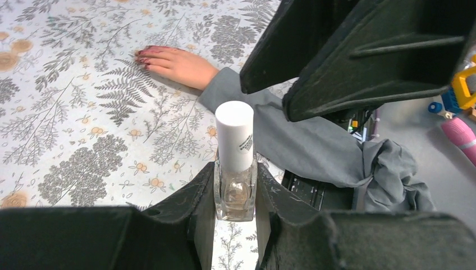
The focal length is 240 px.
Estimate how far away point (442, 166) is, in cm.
54.3
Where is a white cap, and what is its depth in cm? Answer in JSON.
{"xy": [233, 112], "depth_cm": 9.5}
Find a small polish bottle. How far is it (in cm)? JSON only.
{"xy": [235, 163], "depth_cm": 10.8}
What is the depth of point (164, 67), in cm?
43.8
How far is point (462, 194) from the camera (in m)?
0.523
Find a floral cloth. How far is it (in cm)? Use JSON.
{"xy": [108, 130], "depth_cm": 39.7}
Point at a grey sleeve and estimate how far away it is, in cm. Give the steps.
Pixel: (310, 147)
Opposite edges: (204, 91), (431, 200)
Apparent span = sqrt((431 - 204)**2 + (200 - 91)**2) = 252 px
Physical span ~ 42.7 cm
Depth = focal length * physical span / apparent span = 240 * 42.7 / 252 = 40.7 cm
